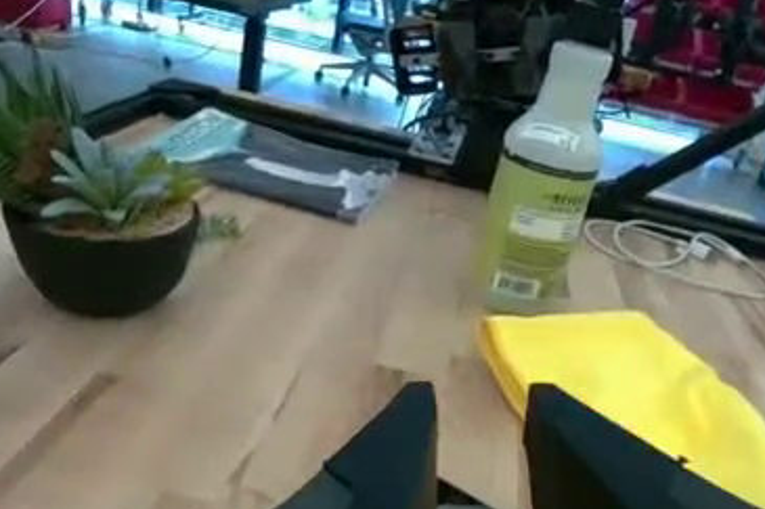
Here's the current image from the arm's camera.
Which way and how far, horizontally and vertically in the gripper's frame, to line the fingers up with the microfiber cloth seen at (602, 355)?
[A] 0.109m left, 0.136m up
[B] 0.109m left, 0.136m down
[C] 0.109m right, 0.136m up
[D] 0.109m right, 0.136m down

[D] 0.109m right, 0.136m down

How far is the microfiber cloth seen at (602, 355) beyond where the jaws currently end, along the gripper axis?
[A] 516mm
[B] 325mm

[B] 325mm

